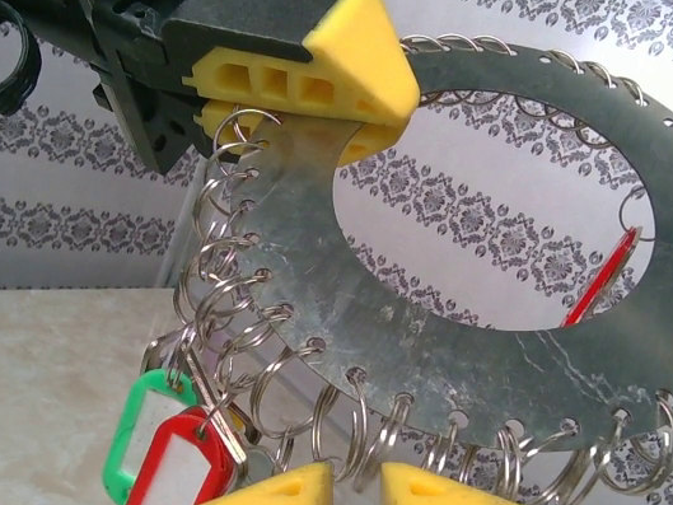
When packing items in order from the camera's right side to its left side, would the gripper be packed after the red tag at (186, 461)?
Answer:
no
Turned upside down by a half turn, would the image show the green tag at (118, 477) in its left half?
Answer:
no
